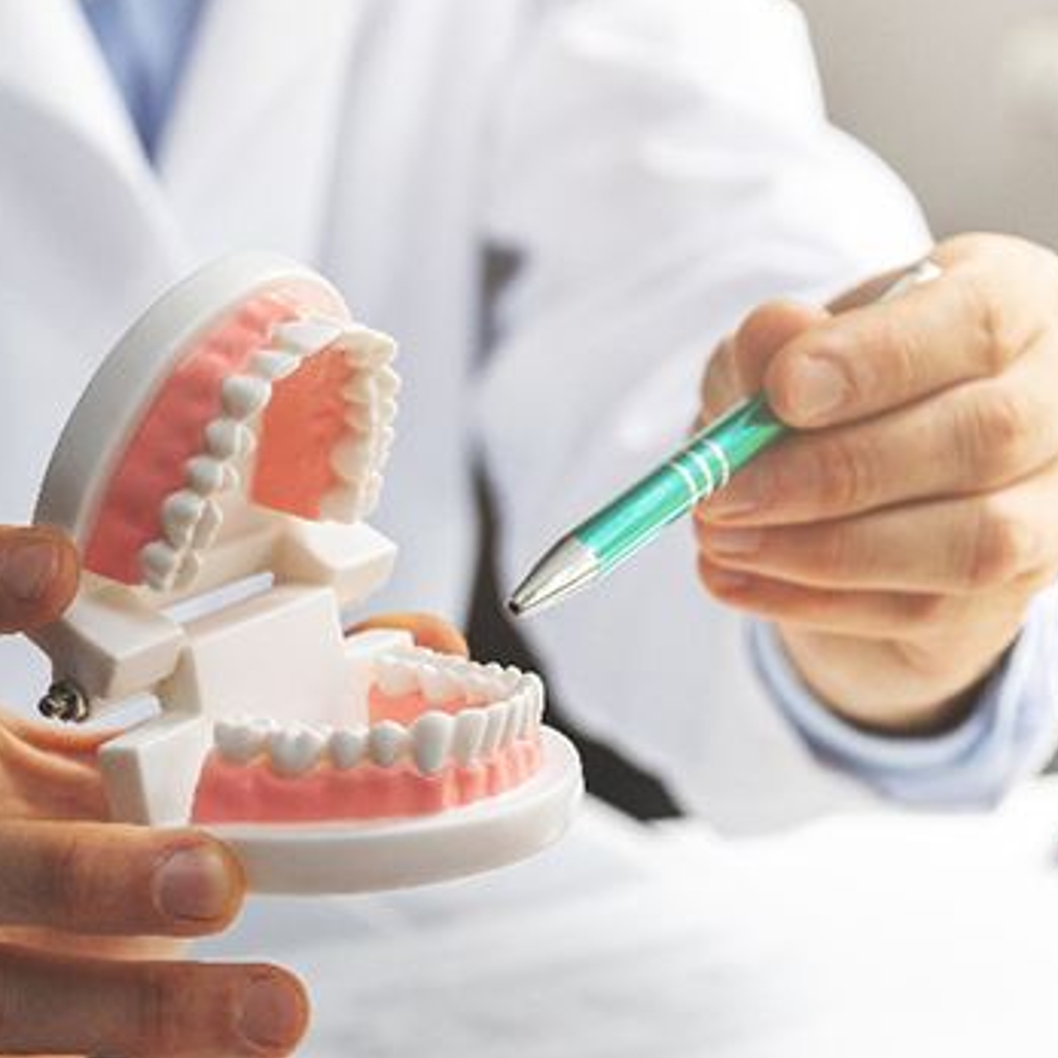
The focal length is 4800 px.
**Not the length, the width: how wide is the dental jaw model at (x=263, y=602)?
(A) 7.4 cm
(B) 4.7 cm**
A

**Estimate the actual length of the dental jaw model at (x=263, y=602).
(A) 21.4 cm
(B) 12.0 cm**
B

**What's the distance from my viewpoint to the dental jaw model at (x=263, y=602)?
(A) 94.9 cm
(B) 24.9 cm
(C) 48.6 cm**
A

